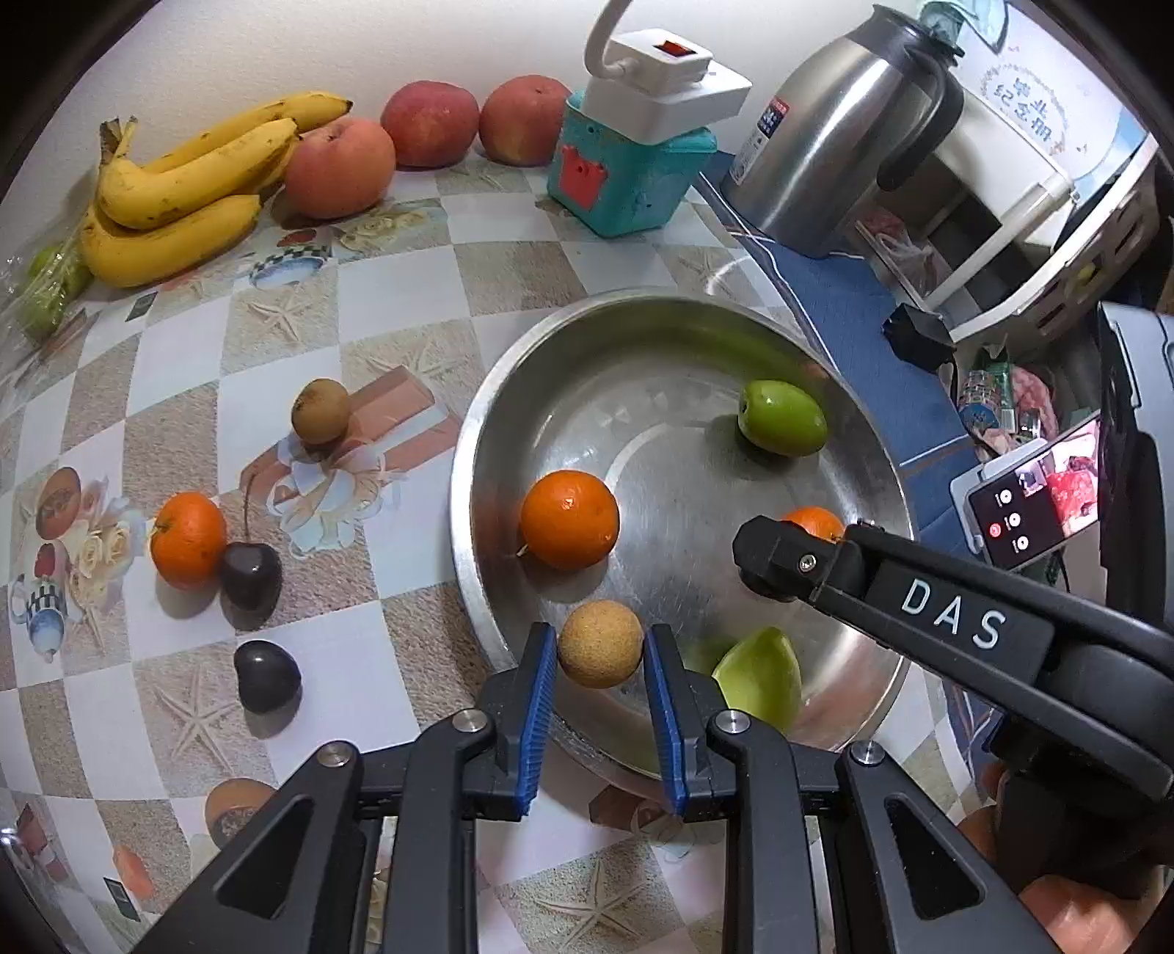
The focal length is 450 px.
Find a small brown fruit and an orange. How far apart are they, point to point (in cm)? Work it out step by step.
Small brown fruit: at (320, 419), depth ≈ 14.6 cm
Orange: at (569, 521), depth ≈ 15.3 cm
Difference across the image ≈ 10.3 cm
Depth difference = 15.3 - 14.6 = 0.7 cm
Straight-line distance = √(difference across the image² + depth difference²) = √(10.3² + 0.7²) = 10.3 cm
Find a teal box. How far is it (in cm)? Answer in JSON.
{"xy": [625, 187], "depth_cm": 20.9}
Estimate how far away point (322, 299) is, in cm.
18.0
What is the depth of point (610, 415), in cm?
20.3
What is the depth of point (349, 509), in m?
0.159
